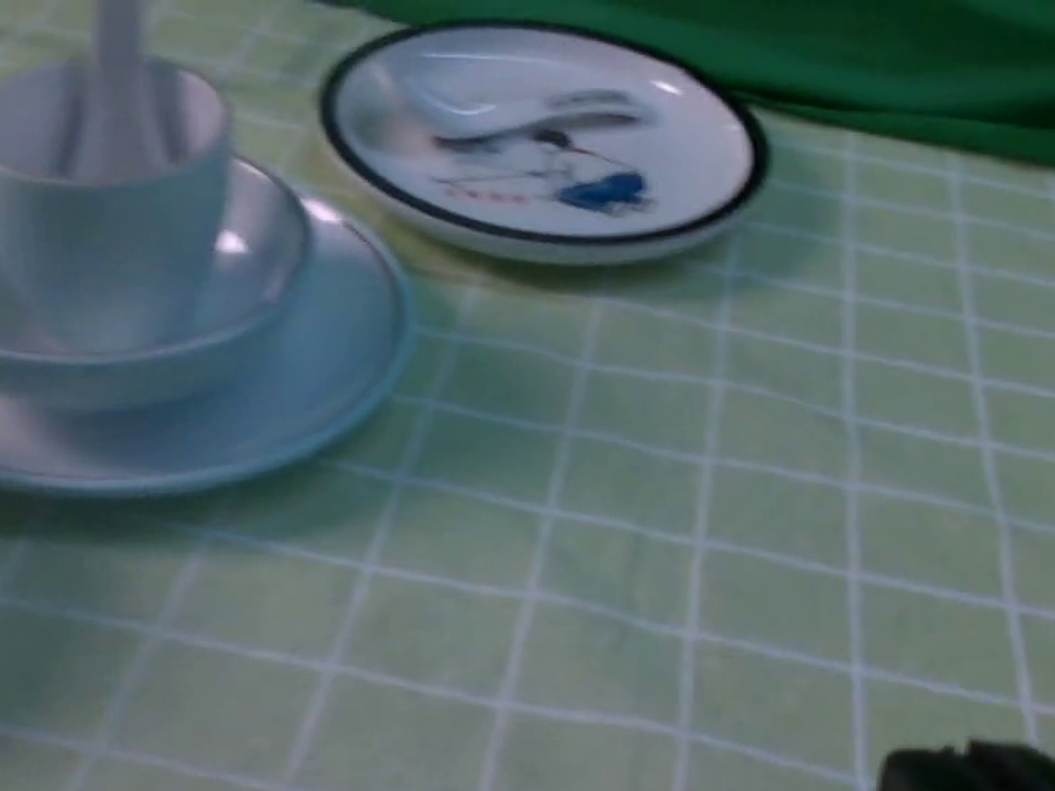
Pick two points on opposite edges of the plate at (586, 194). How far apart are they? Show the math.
Actual span ≈ 18.3 cm
Edges: (320, 110), (765, 178)
Apparent span = √((765 - 320)² + (178 - 110)²) = 450 px
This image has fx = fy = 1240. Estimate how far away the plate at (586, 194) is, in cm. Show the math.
Distance from the camera = focal length · actual span / apparent span = 1240 · 18.3 / 450 = 50.4 cm
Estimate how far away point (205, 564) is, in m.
0.35
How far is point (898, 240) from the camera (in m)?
0.54
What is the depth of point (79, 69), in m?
0.37
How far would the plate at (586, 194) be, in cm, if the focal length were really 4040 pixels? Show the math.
Distance from the camera = focal length · actual span / apparent span = 4040 · 18.3 / 450 = 164.3 cm
